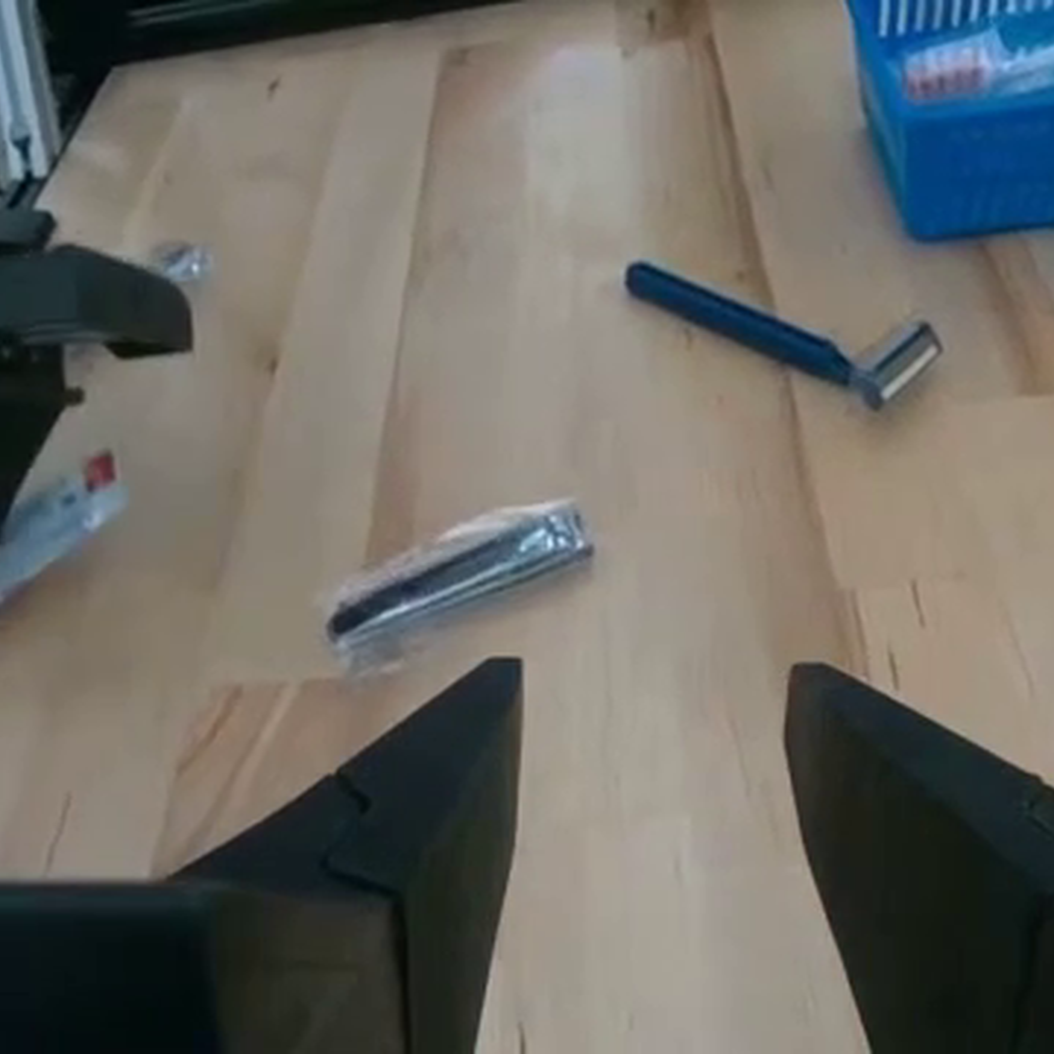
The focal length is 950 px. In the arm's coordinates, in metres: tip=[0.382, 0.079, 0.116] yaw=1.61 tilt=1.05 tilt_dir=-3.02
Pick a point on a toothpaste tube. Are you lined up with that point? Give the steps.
Toothpaste tube: pixel (60, 513)
Spot straight below the gripper: (719, 982)
Gap right in the image ≈ -0.196 m
Gap up in the image ≈ 0.141 m
Image right, in the arm's axes = (cos(yaw), sin(yaw)) = (cos(1.61), sin(1.61)) = (-0.039, 0.999)
Image up, in the arm's axes = (-sin(yaw), cos(yaw)) = (-0.999, -0.039)
Move = gap right × image right + gap up × image up = -0.196 × (-0.039, 0.999) + 0.141 × (-0.999, -0.039) = (-0.133, -0.201) m
New position = tip + move = (0.382, 0.079) + (-0.133, -0.201) = (0.249, -0.122) m
Length of the move = √((-0.133)² + (-0.201)²) = 0.241 m
Lined up (within 0.02 m)? 0.241 ≥ 0.02, so no
